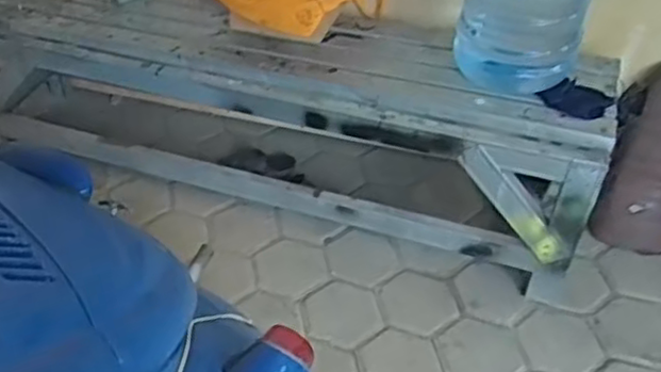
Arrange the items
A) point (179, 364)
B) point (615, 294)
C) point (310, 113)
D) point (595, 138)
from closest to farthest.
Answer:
point (179, 364) → point (595, 138) → point (310, 113) → point (615, 294)

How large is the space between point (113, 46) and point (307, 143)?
696 millimetres

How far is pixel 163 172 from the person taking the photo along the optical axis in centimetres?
214.5

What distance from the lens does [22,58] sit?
1.874m

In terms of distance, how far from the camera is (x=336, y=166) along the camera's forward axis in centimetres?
222.1

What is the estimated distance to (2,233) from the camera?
78.0 cm

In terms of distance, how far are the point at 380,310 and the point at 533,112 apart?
62.9 cm

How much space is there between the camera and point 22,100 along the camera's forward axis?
7.850ft

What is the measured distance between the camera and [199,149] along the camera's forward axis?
243.2cm

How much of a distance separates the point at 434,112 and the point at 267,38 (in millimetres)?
457

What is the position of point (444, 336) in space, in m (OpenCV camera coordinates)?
(0.270, 0.365, 1.824)

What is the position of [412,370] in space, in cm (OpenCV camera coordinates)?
(18.9, 43.8, 177.3)

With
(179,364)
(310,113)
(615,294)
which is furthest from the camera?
(615,294)

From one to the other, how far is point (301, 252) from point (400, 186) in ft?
1.213

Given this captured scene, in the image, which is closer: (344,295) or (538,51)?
(538,51)

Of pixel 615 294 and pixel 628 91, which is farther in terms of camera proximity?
pixel 615 294

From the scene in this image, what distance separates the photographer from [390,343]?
5.949 ft

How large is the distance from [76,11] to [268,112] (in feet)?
2.129

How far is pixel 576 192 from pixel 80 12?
134.7 cm

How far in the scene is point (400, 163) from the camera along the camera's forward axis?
214.5 cm

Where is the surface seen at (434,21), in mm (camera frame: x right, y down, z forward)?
(266, -429, 1945)

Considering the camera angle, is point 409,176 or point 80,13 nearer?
point 80,13

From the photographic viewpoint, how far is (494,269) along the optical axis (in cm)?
196.1
